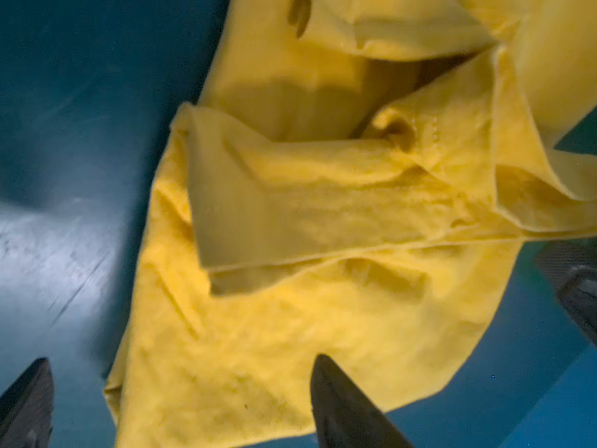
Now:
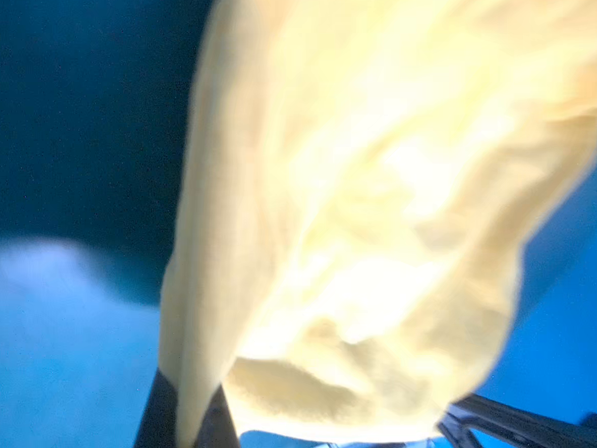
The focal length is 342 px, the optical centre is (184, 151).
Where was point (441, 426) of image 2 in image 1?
out of view
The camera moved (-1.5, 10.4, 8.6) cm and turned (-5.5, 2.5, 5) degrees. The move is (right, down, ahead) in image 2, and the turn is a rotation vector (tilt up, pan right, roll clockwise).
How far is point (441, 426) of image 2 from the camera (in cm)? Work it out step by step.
Match in image 1: out of view, so can't triangulate
Depth by eye ≈ 17.4 cm
